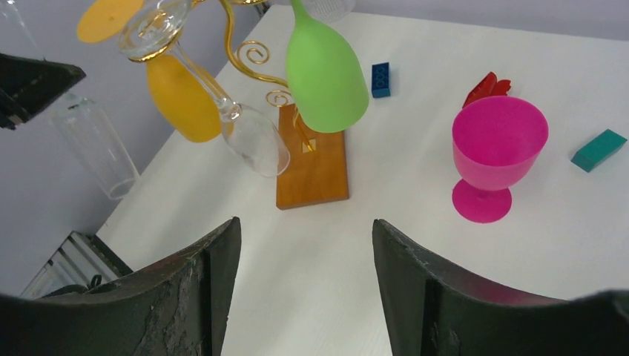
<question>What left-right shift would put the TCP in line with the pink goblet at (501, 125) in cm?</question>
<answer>20 centimetres to the right</answer>
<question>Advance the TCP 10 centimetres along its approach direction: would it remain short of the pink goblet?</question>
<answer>yes</answer>
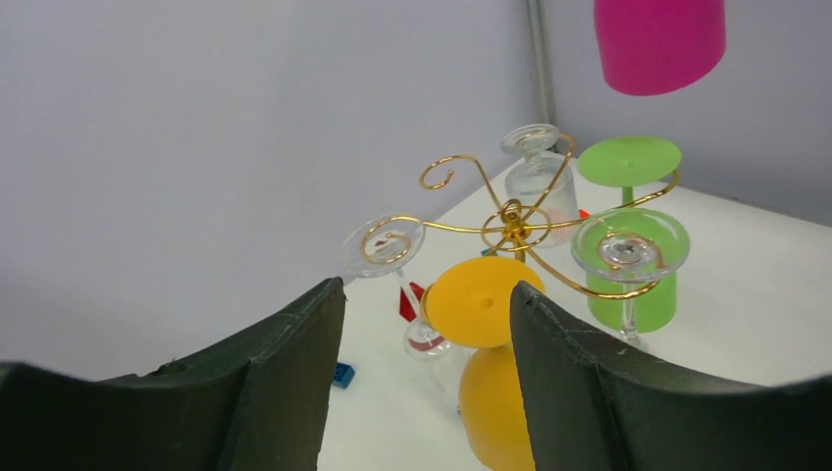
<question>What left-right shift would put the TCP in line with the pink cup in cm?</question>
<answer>15 centimetres to the right</answer>
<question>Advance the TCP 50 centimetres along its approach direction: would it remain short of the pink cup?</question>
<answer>no</answer>
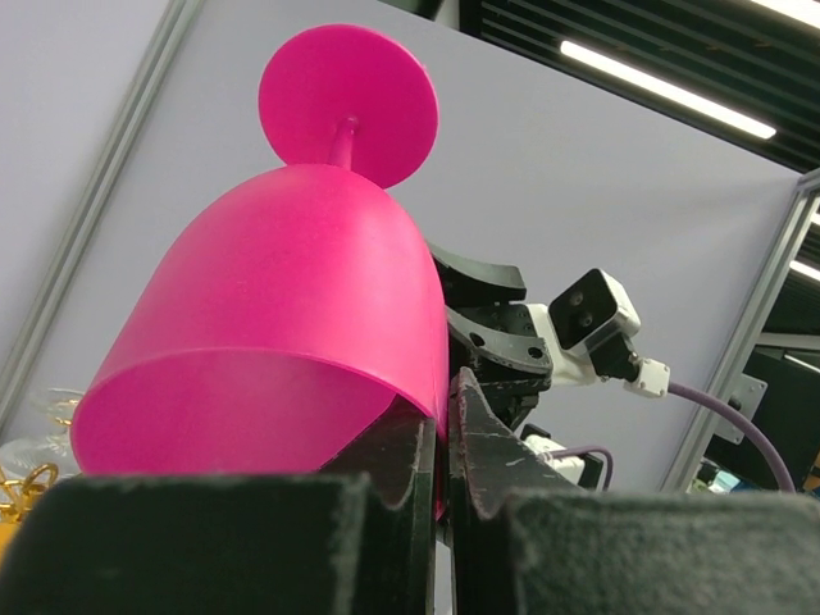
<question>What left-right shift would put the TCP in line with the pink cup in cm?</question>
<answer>3 centimetres to the left</answer>
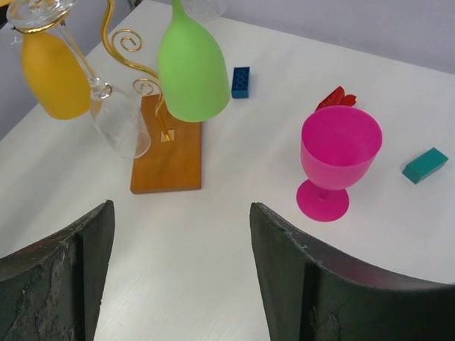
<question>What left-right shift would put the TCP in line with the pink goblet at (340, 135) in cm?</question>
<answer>19 centimetres to the right</answer>
